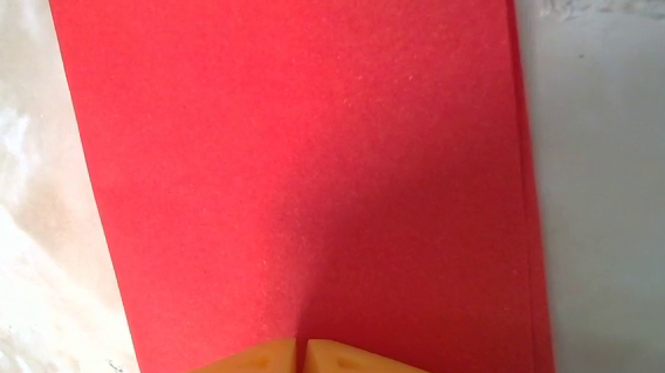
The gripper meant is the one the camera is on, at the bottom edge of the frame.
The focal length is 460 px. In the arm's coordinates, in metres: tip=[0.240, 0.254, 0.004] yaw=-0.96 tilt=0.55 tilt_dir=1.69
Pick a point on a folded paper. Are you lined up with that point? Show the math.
Folded paper: at (304, 110)
Going straight down, the gripper lands at: (307, 358)
Error right in the image ≈ 0.003 m
Error up in the image ≈ 0.051 m
Image right, in the arm's axes = (cos(yaw), sin(yaw)) = (cos(-0.96), sin(-0.96)) = (0.574, -0.819)
Image up, in the arm's axes = (-sin(yaw), cos(yaw)) = (0.819, 0.574)
Move = error right × image right + error up × image up = 0.003 × (0.574, -0.819) + 0.051 × (0.819, 0.574) = (0.043, 0.027) m
Goal = tip + move = (0.240, 0.254) + (0.043, 0.027) = (0.283, 0.281) m
Length of the move = √(0.043² + 0.027²) = 0.051 m
Lined up (within 0.02 m)? 0.051 ≥ 0.02, so no
